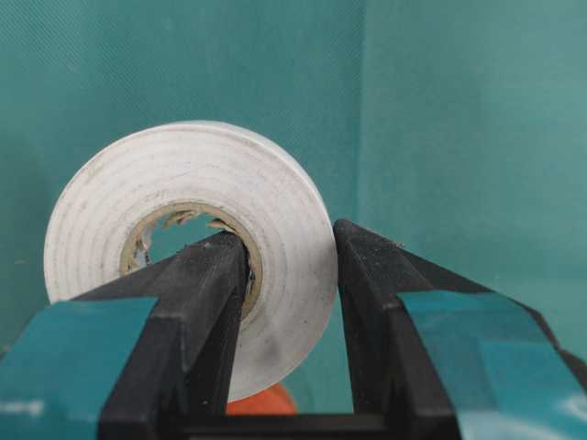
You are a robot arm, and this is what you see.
Tell me the distance from the camera to point 423,362. Use centimeters. A rough figure will do. Tell me briefly.
Somewhere near 8cm.
Find the depth of point 522,82. Use centimeters. A rough figure will do. Tell me briefly.
It's roughly 26cm from the lens.
Which one is farther, camera-wise: point 205,47 or point 158,170? Tell me briefly.
Point 205,47, it's more distant.
What's the range from the camera to point 30,139? Use centimeters. A rough figure will do. Tell me briefly.
Somewhere near 25cm.
Compute the depth of point 447,144 in camera coordinates. Use centimeters. A rough figure will do. Tell me briefly.
I'd estimate 26cm.
